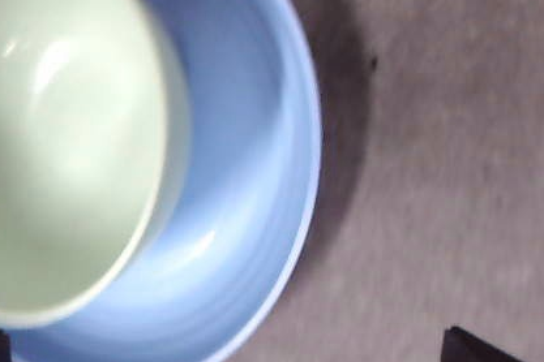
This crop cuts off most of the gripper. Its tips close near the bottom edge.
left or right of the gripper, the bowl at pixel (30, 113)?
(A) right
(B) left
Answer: B
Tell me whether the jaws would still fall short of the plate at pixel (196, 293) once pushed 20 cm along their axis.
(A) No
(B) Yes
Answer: A
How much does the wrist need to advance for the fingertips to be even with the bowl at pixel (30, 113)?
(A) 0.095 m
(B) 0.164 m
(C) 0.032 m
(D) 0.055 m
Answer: B
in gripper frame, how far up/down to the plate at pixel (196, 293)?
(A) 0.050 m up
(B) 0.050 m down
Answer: B
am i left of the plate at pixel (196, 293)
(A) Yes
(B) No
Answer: B
